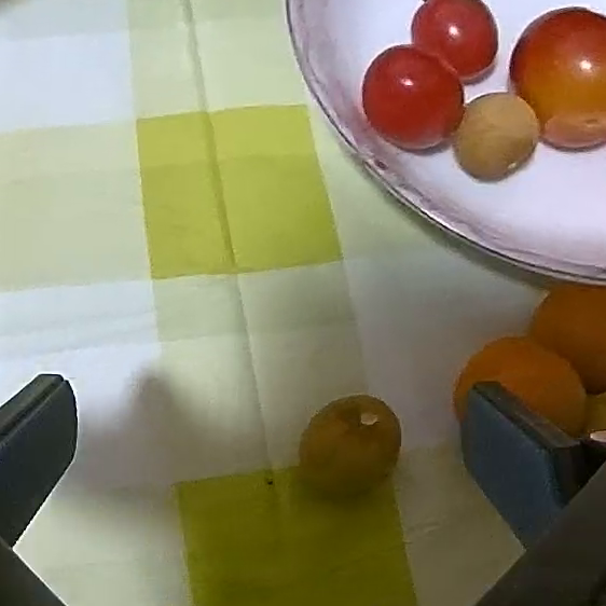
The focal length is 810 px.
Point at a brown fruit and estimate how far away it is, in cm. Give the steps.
Position in the image: (349, 443)
Endpoints: (299, 448), (400, 448)
Span in the image = 400 − 299 = 101 px
Physical span ≈ 2.4 cm
Depth = focal length × physical span / span in the image = 810 × 2.4 / 101 = 19.2 cm
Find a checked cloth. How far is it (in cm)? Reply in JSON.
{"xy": [62, 182], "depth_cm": 23.4}
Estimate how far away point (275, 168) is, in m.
0.24
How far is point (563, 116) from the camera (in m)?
0.23
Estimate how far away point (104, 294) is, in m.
0.22
